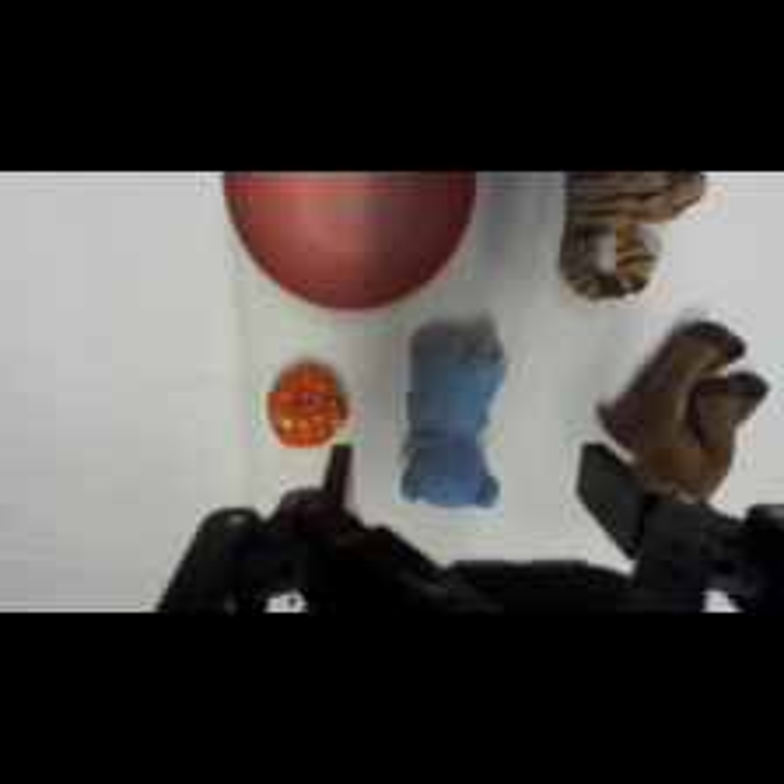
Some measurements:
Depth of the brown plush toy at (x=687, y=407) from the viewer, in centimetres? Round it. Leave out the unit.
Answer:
37
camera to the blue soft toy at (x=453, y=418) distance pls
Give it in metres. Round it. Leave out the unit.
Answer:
0.35
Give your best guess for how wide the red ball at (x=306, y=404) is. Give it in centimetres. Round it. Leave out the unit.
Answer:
6
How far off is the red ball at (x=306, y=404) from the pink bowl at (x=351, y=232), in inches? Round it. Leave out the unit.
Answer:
6
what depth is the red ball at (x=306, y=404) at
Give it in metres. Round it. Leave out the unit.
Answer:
0.35
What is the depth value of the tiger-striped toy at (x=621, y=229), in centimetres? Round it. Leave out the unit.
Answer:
30
